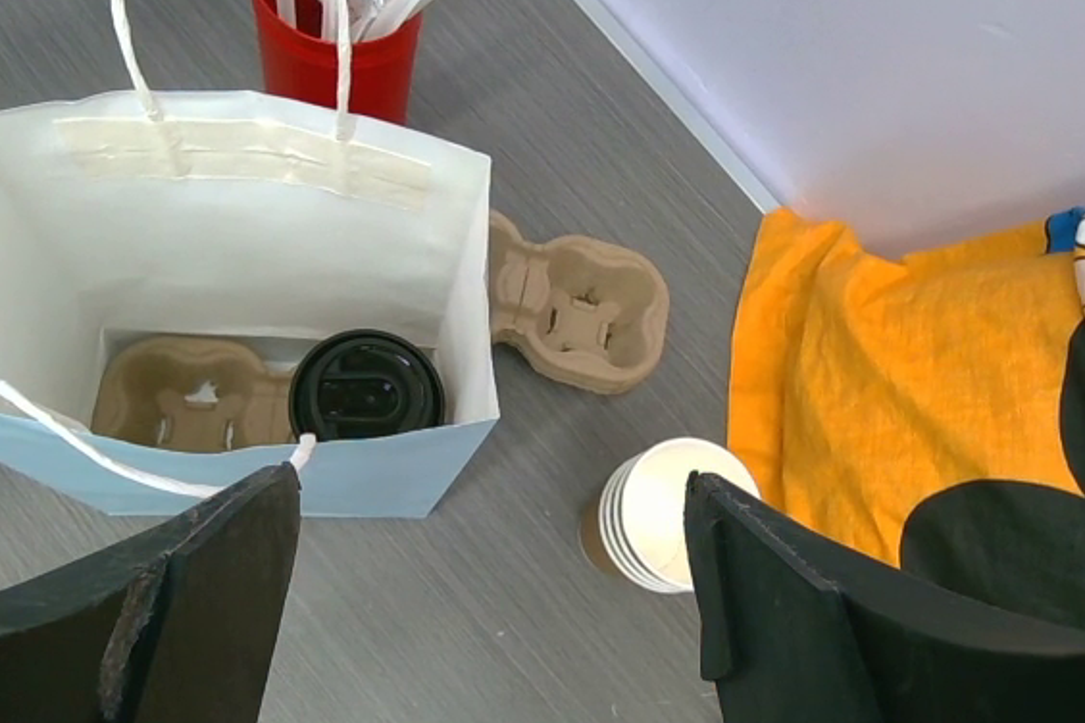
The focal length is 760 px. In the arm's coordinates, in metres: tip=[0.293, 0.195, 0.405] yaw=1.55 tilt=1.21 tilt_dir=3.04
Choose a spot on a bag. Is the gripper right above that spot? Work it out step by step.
Bag: pixel (108, 220)
Where the gripper would land: (375, 602)
Error right in the image ≈ -0.147 m
Error up in the image ≈ 0.163 m
Image right, in the arm's axes = (cos(yaw), sin(yaw)) = (cos(1.55), sin(1.55)) = (0.021, 1.000)
Image up, in the arm's axes = (-sin(yaw), cos(yaw)) = (-1.000, 0.021)
Move = error right × image right + error up × image up = -0.147 × (0.021, 1.000) + 0.163 × (-1.000, 0.021) = (-0.166, -0.144) m
Goal = tip + move = (0.293, 0.195) + (-0.166, -0.144) = (0.127, 0.051) m
Length of the move = √((-0.166)² + (-0.144)²) = 0.220 m
Lined up (within 0.02 m)? 0.220 ≥ 0.02, so no
